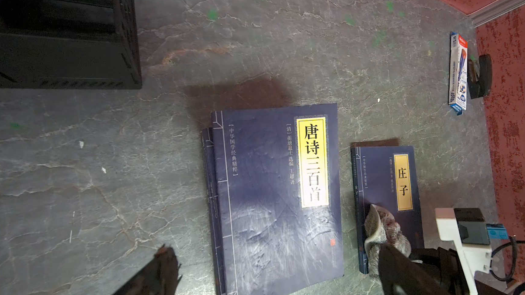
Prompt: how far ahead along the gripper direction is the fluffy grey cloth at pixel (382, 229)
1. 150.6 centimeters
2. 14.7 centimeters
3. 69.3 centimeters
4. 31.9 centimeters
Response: 2

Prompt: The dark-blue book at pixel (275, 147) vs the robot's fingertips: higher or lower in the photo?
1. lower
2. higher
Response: 2

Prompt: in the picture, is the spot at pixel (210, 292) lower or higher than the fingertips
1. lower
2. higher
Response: 1

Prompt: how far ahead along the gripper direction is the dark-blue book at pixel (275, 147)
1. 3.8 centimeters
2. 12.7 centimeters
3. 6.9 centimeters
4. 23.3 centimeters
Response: 2

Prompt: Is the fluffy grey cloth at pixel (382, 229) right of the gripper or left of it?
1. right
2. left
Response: 1

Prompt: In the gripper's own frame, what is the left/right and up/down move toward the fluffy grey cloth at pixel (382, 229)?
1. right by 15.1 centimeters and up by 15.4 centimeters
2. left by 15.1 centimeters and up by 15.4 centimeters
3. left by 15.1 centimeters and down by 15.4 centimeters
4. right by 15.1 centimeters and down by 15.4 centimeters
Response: 4

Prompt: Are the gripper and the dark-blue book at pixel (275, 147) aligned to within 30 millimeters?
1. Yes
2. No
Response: 1

